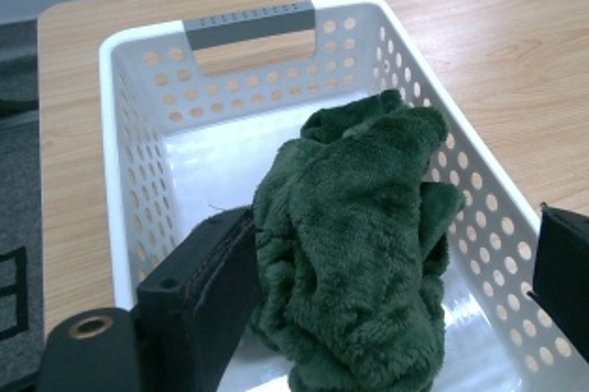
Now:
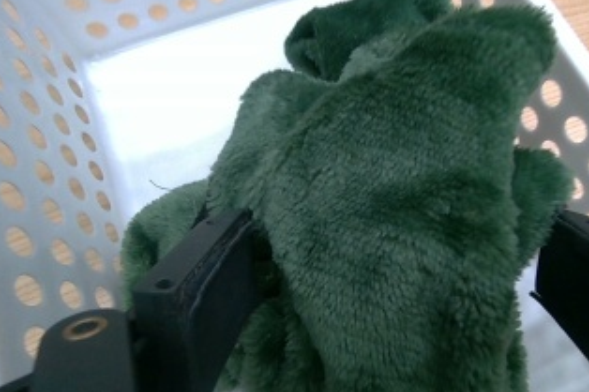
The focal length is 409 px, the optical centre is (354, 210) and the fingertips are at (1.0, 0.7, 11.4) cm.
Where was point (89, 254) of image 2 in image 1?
[152, 258]
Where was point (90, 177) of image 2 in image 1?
[163, 205]
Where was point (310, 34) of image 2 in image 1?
[318, 123]
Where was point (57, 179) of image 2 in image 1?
[140, 205]
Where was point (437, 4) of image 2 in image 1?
[397, 108]
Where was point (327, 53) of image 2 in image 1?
[328, 134]
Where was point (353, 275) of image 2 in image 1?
[335, 227]
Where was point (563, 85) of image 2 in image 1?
[468, 155]
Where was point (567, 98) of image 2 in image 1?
[471, 162]
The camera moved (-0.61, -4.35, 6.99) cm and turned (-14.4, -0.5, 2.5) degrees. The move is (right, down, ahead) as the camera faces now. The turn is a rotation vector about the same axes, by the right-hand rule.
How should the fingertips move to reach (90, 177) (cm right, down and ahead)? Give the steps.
Match in image 1: (163, 205)
Lens distortion: small
With the camera's turn undone = (163, 205) rotated by (14.4, 0.5, -2.5) degrees = (159, 109)
Disparity in x = 159 - 90 = 69 px
Pixels from centre = 159 - 354 = -195 px
Depth = (focal length × move right - pixels from centre × move ahead) / disparity = (409 × (-0.61) - (-195) × 6.99) / 69 = (-249.49 - (-1363.05)) / 69 = 1113.56 / 69 = 16.1 cm
Right of the camera = (x - centre x) × depth / focal length = (90 - 354) × 16.1 / 409 = -10.4 cm
Down from the camera = (y - centre y) × depth / focal length = (177 - 210) × 16.1 / 409 = -1.3 cm
Offset = (right, down, depth) - fingertips = (-10.4, -1.3, 16.1) - (1.0, 0.7, 11.4) = (-11.4, -2.0, 4.7) cm
Between the fingers? no
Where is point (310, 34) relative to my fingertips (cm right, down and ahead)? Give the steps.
Match in image 1: (318, 123)
Lens distortion: small
With the camera's turn undone = (318, 123) rotated by (14.4, 0.5, -2.5) degrees = (312, 9)
Disparity in y = 9 - 34 = -25 px
Pixels from centre = 9 - 210 = -201 px
Depth = (focal length × move down - pixels from centre × move ahead) / disparity = (409 × (-4.35) - (-201) × 6.99) / (-25) = (-1779.15 - (-1404.99)) / (-25) = -374.16 / (-25) = 15.0 cm
Right of the camera = (x - centre x) × depth / focal length = (310 - 354) × 15.0 / 409 = -1.6 cm
Down from the camera = (y - centre y) × depth / focal length = (34 - 210) × 15.0 / 409 = -6.5 cm
Offset = (right, down, depth) - fingertips = (-1.6, -6.5, 15.0) - (1.0, 0.7, 11.4) = (-2.6, -7.2, 3.6) cm
Between the fingers? no
